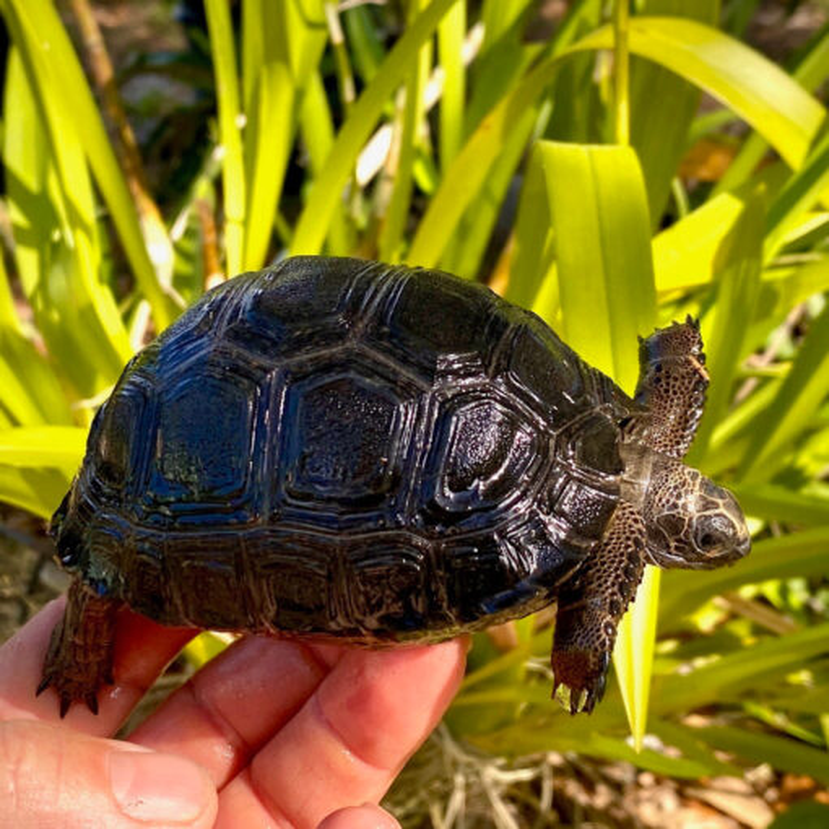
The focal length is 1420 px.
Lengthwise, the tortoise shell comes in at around ten centimetres.
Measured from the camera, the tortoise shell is twenty-five centimetres away.
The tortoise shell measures seven centimetres across.
